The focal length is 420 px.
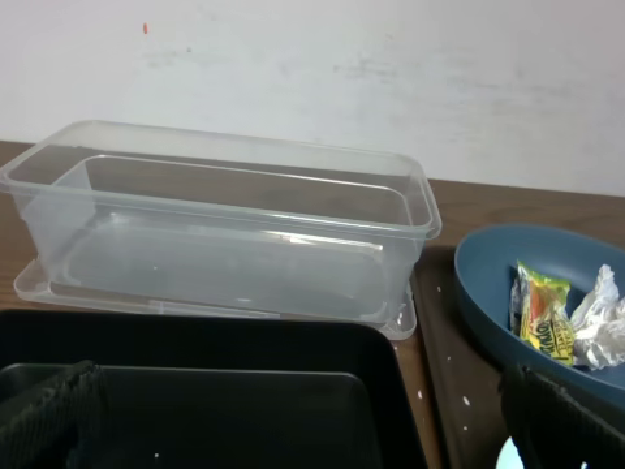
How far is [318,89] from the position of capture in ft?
1.831

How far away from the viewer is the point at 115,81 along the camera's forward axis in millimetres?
551

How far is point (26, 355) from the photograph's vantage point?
0.906 ft

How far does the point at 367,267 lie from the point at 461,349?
0.103m

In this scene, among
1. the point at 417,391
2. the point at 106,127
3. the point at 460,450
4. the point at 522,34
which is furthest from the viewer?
the point at 522,34

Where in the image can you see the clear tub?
(222, 223)

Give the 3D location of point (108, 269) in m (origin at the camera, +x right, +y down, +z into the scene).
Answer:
(-0.162, 0.027, 0.331)

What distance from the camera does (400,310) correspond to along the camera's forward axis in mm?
348

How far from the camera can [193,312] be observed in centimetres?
33.2

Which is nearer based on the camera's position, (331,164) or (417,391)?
(417,391)

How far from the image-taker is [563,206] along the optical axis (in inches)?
23.23

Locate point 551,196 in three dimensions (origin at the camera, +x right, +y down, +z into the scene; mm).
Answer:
(346, -56, 617)

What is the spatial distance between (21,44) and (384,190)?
501 millimetres

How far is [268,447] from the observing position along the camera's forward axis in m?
0.247

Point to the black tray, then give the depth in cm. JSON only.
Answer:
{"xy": [172, 390], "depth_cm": 27.3}

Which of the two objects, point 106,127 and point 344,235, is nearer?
point 344,235

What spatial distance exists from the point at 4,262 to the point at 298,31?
40.8 centimetres

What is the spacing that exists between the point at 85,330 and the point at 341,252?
7.10 inches

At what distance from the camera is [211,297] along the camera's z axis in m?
0.340
